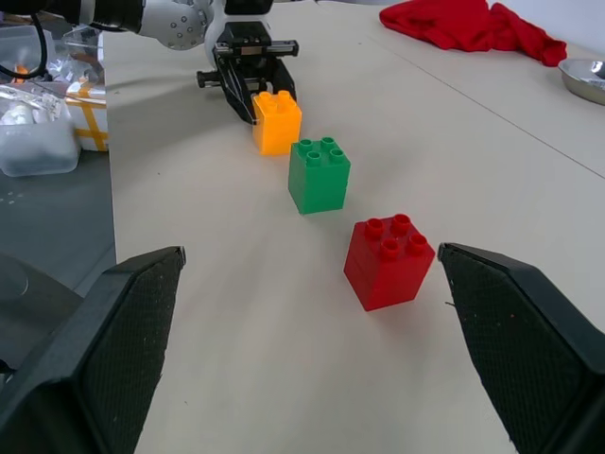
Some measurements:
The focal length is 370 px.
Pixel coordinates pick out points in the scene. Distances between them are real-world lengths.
distance from the spot at (155, 24) to the spot at (129, 323) is roughly 0.376 m
Of the spot at (214, 17) and the spot at (129, 323), the shallower in depth is the spot at (129, 323).
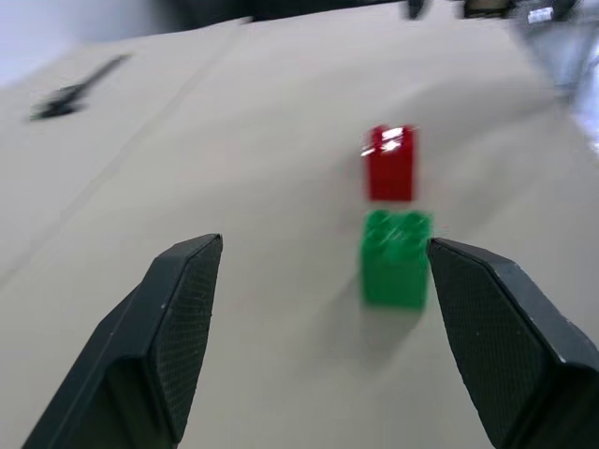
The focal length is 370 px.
distance from the spot at (413, 340) to the spot at (468, 287) is roughly 0.105 m
Of the spot at (177, 396) and the spot at (413, 340), the shallower in depth is the spot at (177, 396).
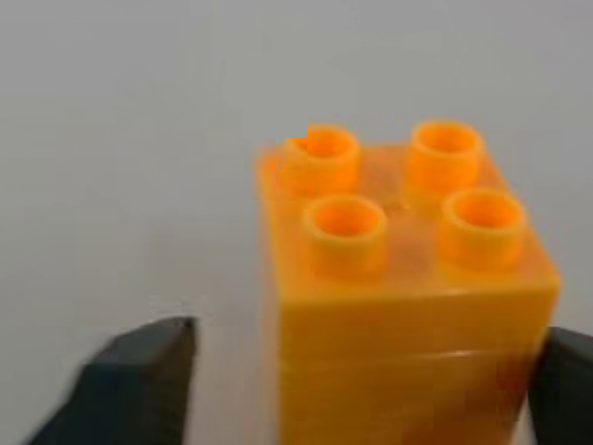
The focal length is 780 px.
distance from the spot at (404, 438) to the spot at (324, 268) is roughly 0.024 m
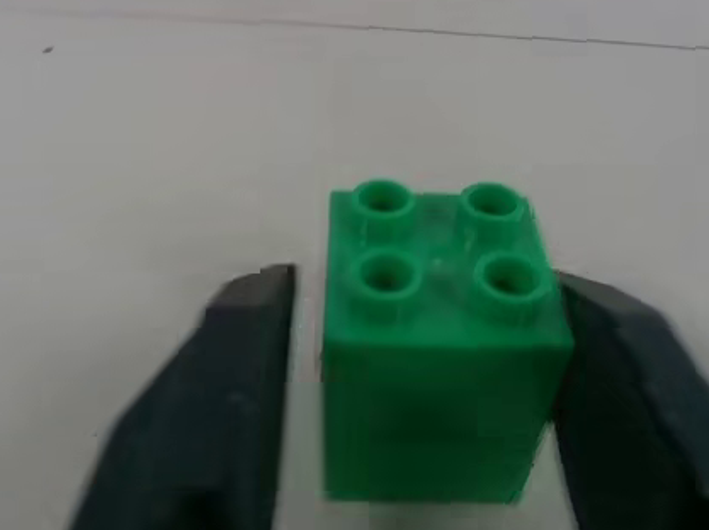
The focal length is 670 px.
distance from the spot at (449, 493) to the spot at (546, 68) is roughly 0.179 m
